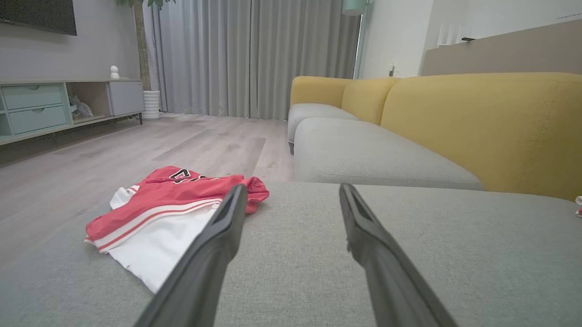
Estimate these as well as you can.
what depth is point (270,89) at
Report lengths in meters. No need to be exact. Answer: 3.60
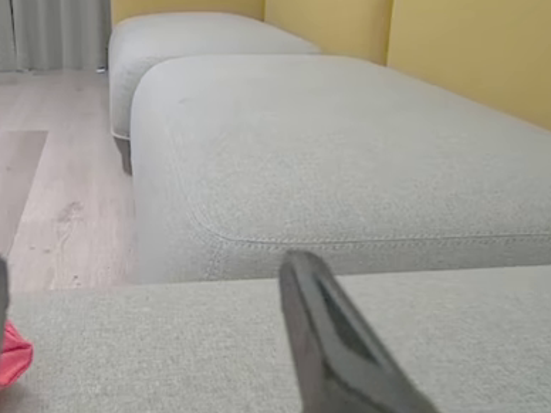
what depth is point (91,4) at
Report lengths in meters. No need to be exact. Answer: 3.45
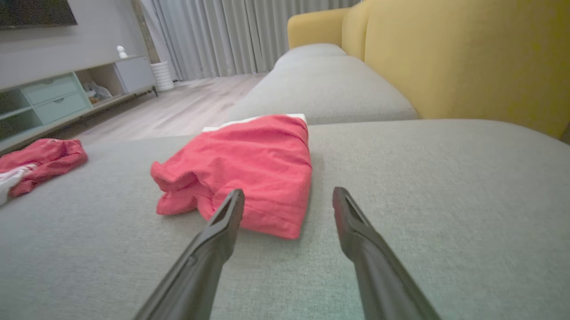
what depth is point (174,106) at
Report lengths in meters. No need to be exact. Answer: 2.25
